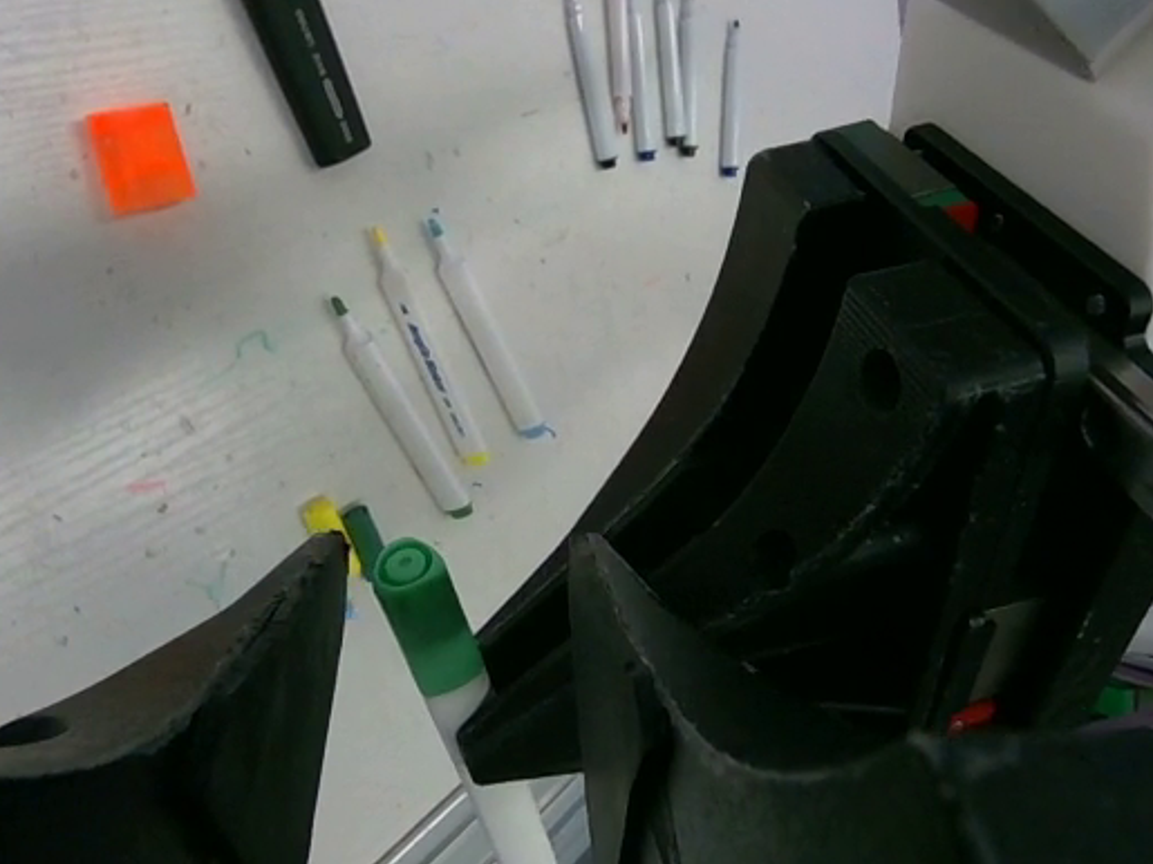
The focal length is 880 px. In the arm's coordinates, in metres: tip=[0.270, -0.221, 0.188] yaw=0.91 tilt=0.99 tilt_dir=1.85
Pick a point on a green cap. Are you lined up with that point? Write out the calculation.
Green cap: at (417, 596)
Going straight down, the gripper lands at: (112, 425)
Error right in the picture ≈ -0.010 m, ignoring height (the point only appears right of the landing spot because of the viewpoint)
Error up in the picture ≈ -0.009 m
Picture right, in the arm's axes = (cos(yaw), sin(yaw)) = (cos(0.91), sin(0.91)) = (0.614, 0.790)
Picture up, in the arm's axes = (-sin(yaw), cos(yaw)) = (-0.790, 0.614)
Move = error right * picture right + error up * picture up = -0.010 * (0.614, 0.790) + (-0.009) * (-0.790, 0.614) = (0.001, -0.013) m
New position = tip + move = (0.270, -0.221) + (0.001, -0.013) = (0.271, -0.234) m
Length of the move = sqrt(0.001^2 + (-0.013)^2) = 0.013 m
Lined up (within 0.02 m)? 0.013 < 0.02, so yes
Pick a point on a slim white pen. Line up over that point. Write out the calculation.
Slim white pen: at (430, 464)
Going straight down, the gripper lands at: (112, 425)
Error right in the picture ≈ 0.123 m
Error up in the picture ≈ -0.027 m
Picture right, in the arm's axes = (cos(yaw), sin(yaw)) = (cos(0.91), sin(0.91)) = (0.614, 0.790)
Picture up, in the arm's axes = (-sin(yaw), cos(yaw)) = (-0.790, 0.614)
Move = error right * picture right + error up * picture up = 0.123 * (0.614, 0.790) + (-0.027) * (-0.790, 0.614) = (0.097, 0.081) m
New position = tip + move = (0.270, -0.221) + (0.097, 0.081) = (0.367, -0.140) m
Length of the move = sqrt(0.097^2 + 0.081^2) = 0.126 m
Lined up before the move (within 0.02 m)? 0.126 >= 0.02, so no
